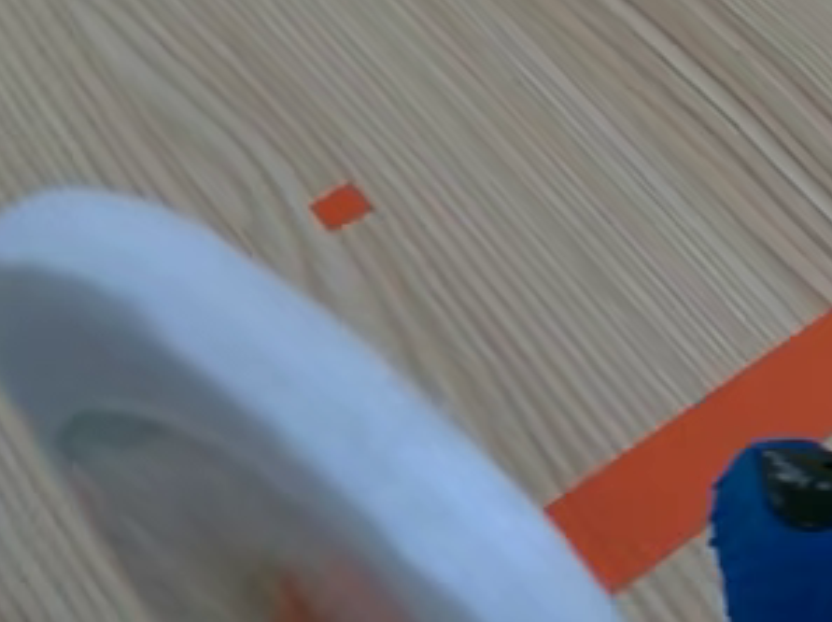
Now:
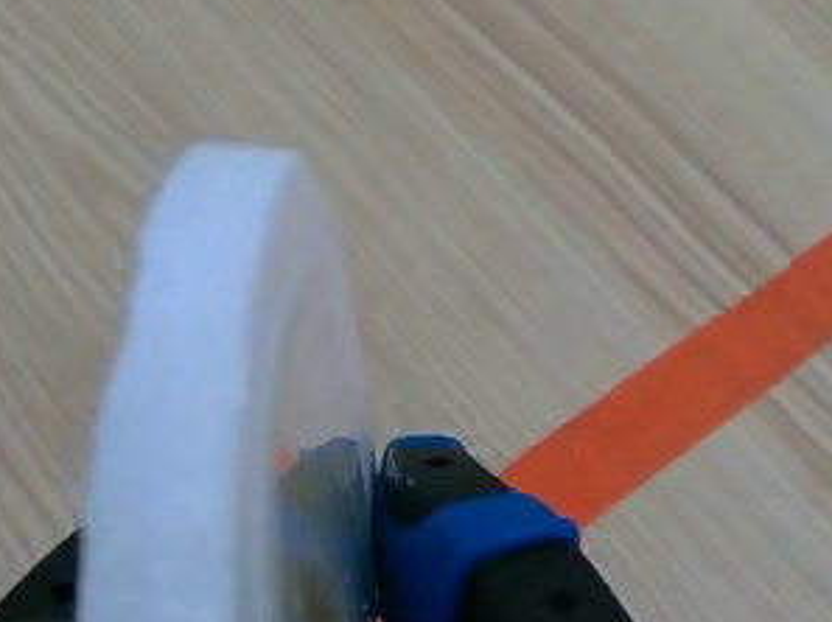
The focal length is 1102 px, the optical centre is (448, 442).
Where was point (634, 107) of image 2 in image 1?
[763, 59]
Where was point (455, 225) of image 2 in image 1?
[564, 186]
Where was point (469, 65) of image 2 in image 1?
[580, 10]
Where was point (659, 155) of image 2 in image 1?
[791, 112]
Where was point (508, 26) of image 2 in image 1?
out of view
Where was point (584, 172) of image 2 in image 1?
[707, 129]
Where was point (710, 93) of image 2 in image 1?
out of view
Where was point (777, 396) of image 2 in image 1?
out of view
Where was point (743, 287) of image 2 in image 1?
out of view
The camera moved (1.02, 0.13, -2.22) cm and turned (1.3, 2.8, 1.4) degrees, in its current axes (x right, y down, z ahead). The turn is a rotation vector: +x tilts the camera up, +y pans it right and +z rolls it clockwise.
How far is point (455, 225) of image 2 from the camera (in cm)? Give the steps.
Match in image 1: (564, 186)
Lens distortion: small
Corrected for the turn = (564, 186) rotated by (-1.3, -2.8, -1.4) degrees = (503, 211)
Parallax in x = 503 - 455 = 48 px
Pixels from centre = 503 - 448 = 55 px
Depth = (focal length × move right - pixels from centre × move ahead) / parallax = (1102 × 1.02 - 55 × (-2.22)) / 48 = (1124.04 - (-122.1)) / 48 = 1246.14 / 48 = 26.0 cm
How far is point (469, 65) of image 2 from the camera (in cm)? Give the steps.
Match in image 1: (580, 10)
Lens distortion: small
Corrected for the turn = (580, 10) rotated by (-1.3, -2.8, -1.4) degrees = (515, 38)
Parallax in x = 515 - 469 = 46 px
Pixels from centre = 515 - 448 = 67 px
Depth = (focal length × move right - pixels from centre × move ahead) / parallax = (1102 × 1.02 - 67 × (-2.22)) / 46 = (1124.04 - (-148.74)) / 46 = 1272.78 / 46 = 27.7 cm
